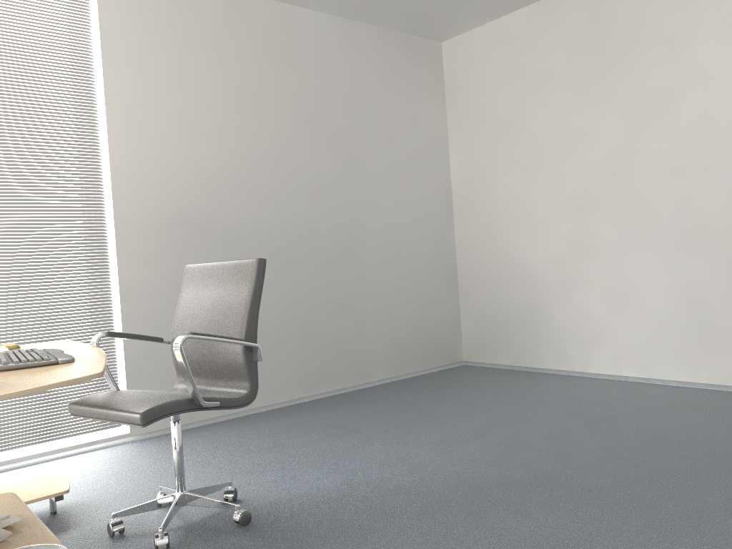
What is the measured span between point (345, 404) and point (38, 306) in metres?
2.08

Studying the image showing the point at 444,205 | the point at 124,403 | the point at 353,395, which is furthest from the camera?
the point at 444,205

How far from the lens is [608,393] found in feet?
14.1

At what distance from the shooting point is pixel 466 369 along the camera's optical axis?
5630 mm

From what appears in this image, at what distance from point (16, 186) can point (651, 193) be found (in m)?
4.10

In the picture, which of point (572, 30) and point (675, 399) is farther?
point (572, 30)

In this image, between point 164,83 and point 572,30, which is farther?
point 572,30

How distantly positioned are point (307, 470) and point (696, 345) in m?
2.83

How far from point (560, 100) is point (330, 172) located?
189 centimetres

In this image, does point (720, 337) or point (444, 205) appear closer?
point (720, 337)

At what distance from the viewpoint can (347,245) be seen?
16.6ft

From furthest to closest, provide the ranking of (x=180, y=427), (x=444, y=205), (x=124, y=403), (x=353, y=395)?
(x=444, y=205), (x=353, y=395), (x=180, y=427), (x=124, y=403)

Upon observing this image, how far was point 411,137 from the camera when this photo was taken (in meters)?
5.57

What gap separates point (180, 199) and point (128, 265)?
1.83ft

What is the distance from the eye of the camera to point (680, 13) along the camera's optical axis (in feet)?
13.9

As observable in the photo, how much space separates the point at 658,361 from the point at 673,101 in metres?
1.80

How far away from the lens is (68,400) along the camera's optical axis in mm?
3765

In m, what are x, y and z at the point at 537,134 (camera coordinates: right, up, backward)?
(1.39, 1.14, -5.14)

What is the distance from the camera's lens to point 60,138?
149 inches

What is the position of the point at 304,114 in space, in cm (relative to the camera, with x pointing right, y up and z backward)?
(-47, 122, -484)

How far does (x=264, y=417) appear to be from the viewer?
4296mm

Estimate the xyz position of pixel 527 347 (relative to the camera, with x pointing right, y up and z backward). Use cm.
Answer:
(136, -62, -536)

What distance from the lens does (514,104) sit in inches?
209
